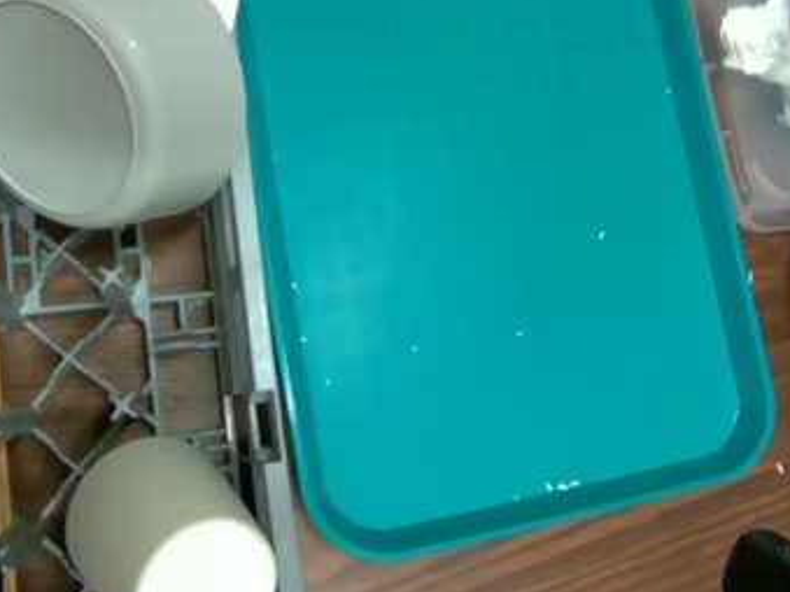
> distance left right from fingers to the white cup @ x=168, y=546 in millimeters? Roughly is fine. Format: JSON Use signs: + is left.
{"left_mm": 72}
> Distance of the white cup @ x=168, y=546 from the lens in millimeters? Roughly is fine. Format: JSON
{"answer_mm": 277}
